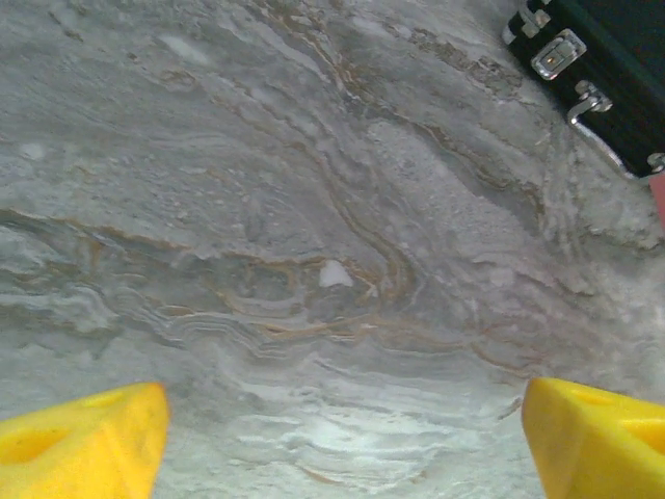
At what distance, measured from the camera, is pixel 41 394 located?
0.18 metres

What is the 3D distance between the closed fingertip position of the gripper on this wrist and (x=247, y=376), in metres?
0.14

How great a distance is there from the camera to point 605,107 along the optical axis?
36.4cm

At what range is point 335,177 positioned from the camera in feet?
0.92

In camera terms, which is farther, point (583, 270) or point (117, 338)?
point (583, 270)

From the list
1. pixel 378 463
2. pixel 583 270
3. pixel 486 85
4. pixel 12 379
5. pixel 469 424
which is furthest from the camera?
pixel 486 85

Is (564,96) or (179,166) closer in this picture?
(179,166)

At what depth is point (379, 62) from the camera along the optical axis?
328 millimetres

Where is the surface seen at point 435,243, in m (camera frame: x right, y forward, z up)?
(0.070, 0.291, 0.005)

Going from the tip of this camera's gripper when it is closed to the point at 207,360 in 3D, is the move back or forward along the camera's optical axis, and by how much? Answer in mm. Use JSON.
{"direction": "forward", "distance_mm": 121}

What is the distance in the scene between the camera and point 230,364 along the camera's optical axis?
218 mm

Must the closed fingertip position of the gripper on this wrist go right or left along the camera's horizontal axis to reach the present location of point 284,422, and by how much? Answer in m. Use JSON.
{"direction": "left", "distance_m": 0.030}

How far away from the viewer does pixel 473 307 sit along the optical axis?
0.28 meters

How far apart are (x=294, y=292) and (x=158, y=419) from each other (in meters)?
0.15

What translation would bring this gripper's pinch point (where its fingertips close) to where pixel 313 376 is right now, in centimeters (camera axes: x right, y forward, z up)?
(-1.5, 13.8, -3.7)

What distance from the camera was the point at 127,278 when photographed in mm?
213

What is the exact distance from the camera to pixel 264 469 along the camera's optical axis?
0.680ft

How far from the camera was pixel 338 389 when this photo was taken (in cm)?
23.4

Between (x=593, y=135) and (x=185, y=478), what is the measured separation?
0.43 m

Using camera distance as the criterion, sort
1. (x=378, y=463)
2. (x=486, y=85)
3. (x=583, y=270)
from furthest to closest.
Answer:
(x=486, y=85), (x=583, y=270), (x=378, y=463)

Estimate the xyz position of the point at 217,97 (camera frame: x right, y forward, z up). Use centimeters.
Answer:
(-7.9, 26.7, 10.1)

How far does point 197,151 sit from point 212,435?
162mm

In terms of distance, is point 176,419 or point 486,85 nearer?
point 176,419

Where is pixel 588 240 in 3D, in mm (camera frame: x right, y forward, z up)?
(218, 350, 8)

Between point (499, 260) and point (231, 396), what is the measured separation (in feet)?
0.70

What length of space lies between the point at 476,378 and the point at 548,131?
0.818 ft

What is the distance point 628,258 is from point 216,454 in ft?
1.22
